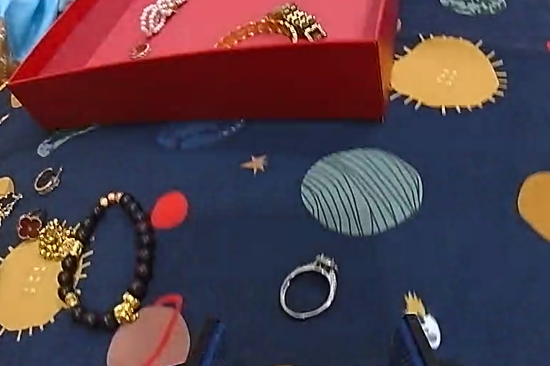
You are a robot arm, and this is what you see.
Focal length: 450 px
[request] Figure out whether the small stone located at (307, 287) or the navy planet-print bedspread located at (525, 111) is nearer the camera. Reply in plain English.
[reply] Between the navy planet-print bedspread located at (525, 111) and the small stone located at (307, 287), the one more in the foreground is the small stone.
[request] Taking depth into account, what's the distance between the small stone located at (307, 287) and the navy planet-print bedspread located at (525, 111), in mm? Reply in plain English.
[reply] The Euclidean distance from the small stone located at (307, 287) to the navy planet-print bedspread located at (525, 111) measures 139 mm.
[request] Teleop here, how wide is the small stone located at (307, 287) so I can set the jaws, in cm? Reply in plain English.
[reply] The small stone located at (307, 287) has a width of 2.4 cm.
